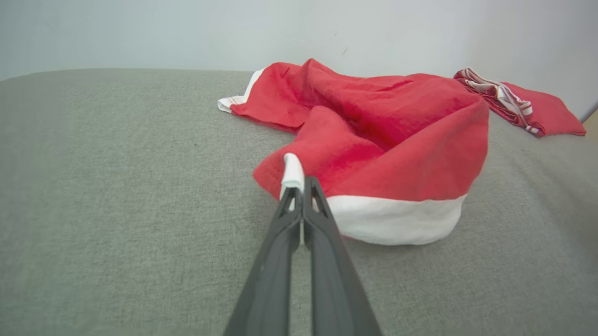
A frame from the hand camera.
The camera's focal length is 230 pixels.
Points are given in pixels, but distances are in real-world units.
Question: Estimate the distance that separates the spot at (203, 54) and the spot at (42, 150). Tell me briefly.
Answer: It comes to 35.9cm.

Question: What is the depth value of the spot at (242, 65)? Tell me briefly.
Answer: It's about 50.0cm away.

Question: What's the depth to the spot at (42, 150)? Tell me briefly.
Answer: 18.0cm.

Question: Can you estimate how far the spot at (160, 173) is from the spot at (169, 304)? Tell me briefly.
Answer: Estimated: 9.5cm.

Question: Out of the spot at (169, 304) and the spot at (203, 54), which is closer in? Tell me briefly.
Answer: The spot at (169, 304) is in front.

